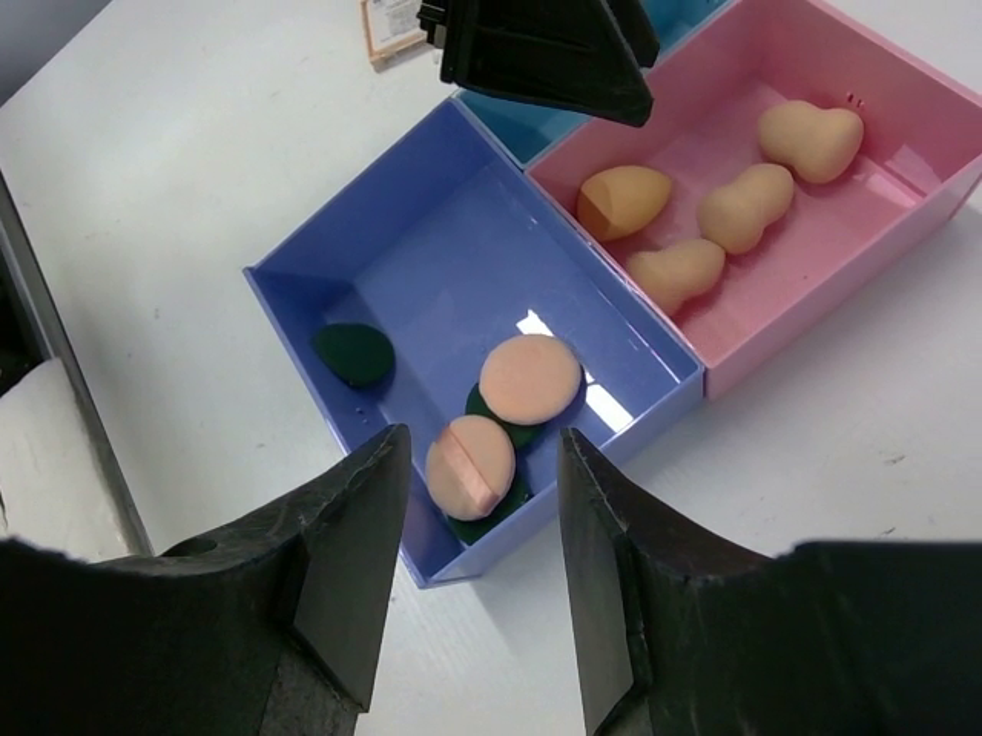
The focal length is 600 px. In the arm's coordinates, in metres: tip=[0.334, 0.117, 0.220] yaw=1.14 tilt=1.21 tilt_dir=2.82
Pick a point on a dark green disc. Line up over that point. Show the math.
Dark green disc: at (356, 351)
Spot straight below the gripper: (602, 509)
Gap right in the picture ≈ -0.148 m
Gap up in the picture ≈ 0.099 m
Picture right, in the arm's axes = (cos(yaw), sin(yaw)) = (cos(1.14), sin(1.14)) = (0.418, 0.909)
Picture up, in the arm's axes = (-sin(yaw), cos(yaw)) = (-0.909, 0.418)
Move = gap right * picture right + gap up * picture up = -0.148 * (0.418, 0.909) + 0.099 * (-0.909, 0.418) = (-0.152, -0.093) m
Goal = tip + move = (0.334, 0.117) + (-0.152, -0.093) = (0.182, 0.024) m
Length of the move = sqrt((-0.152)^2 + (-0.093)^2) = 0.178 m
Lined up to begin with (within 0.02 m)? 0.178 >= 0.02, so no
